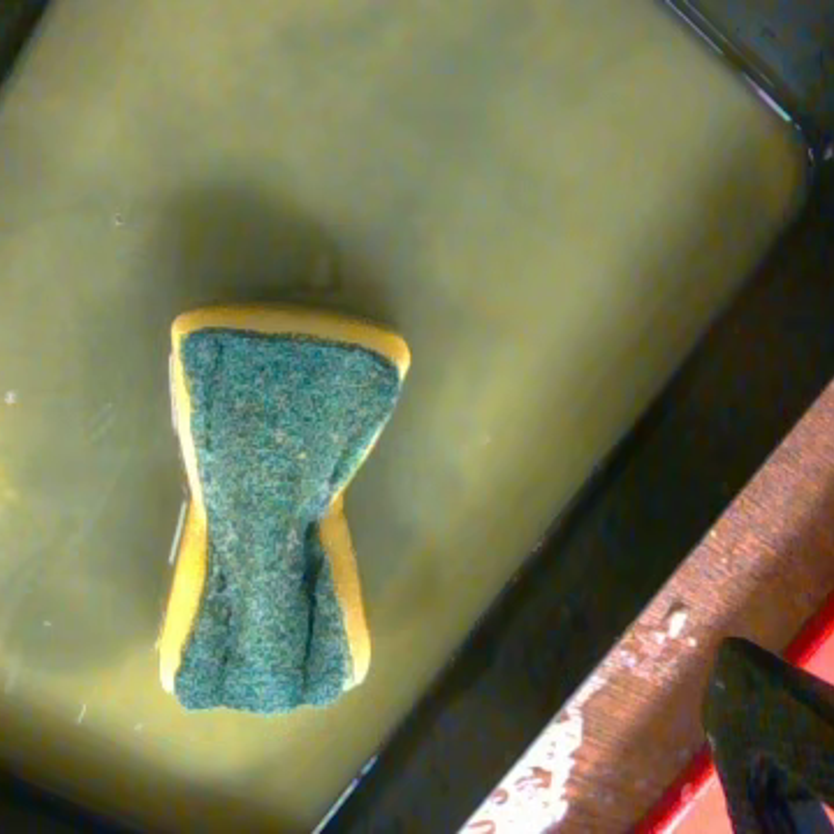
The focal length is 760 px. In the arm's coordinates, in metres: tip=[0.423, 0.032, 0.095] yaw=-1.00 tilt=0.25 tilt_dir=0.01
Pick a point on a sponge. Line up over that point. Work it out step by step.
Sponge: at (283, 374)
Spot straight below the gripper: (291, 485)
Gap right in the image ~ -0.002 m
Gap up in the image ~ 0.025 m
Image right, in the arm's axes = (cos(yaw), sin(yaw)) = (cos(-1.00), sin(-1.00)) = (0.540, -0.841)
Image up, in the arm's axes = (-sin(yaw), cos(yaw)) = (0.841, 0.540)
Move = gap right * image right + gap up * image up = -0.002 * (0.540, -0.841) + 0.025 * (0.841, 0.540) = (0.020, 0.015) m
Target = tip + move = (0.423, 0.032) + (0.020, 0.015) = (0.443, 0.047) m
Distance to move = sqrt(0.020**2 + 0.015**2) = 0.025 m
Lined up before the move (within 0.02 m)? 0.025 >= 0.02, so no
